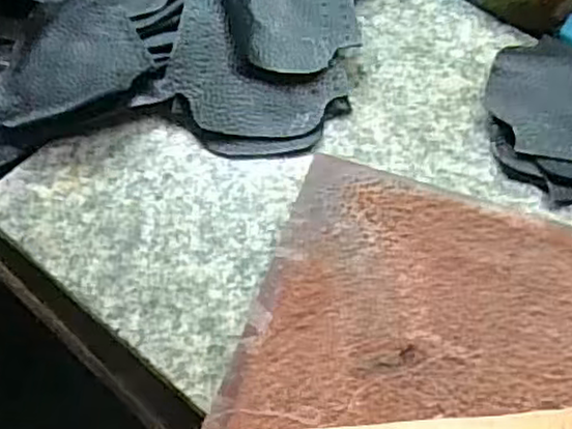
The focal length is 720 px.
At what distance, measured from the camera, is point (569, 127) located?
363mm

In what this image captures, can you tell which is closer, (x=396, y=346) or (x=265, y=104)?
(x=396, y=346)

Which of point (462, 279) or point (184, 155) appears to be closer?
point (462, 279)

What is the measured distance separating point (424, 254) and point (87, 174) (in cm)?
16.9

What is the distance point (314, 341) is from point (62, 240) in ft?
0.429

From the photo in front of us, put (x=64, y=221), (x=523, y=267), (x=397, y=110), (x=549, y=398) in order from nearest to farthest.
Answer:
1. (x=549, y=398)
2. (x=523, y=267)
3. (x=64, y=221)
4. (x=397, y=110)

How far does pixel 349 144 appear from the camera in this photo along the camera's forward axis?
14.48 inches

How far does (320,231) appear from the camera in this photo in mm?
318

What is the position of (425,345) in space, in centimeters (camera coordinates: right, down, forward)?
(5.6, 5.3, 29.4)

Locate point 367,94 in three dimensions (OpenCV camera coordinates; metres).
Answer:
(0.044, -0.064, 0.385)

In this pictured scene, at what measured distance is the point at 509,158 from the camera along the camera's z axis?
360mm

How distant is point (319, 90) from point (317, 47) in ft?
0.077

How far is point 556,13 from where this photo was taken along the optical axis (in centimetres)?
40.8

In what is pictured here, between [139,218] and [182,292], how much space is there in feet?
0.148

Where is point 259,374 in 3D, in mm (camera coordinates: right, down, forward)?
(-10, 63, 288)

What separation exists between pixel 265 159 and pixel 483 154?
111mm

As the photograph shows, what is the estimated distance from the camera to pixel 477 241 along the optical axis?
31.9 centimetres

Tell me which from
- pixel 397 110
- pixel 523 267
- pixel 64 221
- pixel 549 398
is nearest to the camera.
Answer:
pixel 549 398

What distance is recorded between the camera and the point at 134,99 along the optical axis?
367 millimetres

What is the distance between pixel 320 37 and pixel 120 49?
0.351 feet

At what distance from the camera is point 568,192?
0.351 metres

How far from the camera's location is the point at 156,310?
0.324m

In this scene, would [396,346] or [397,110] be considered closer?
[396,346]
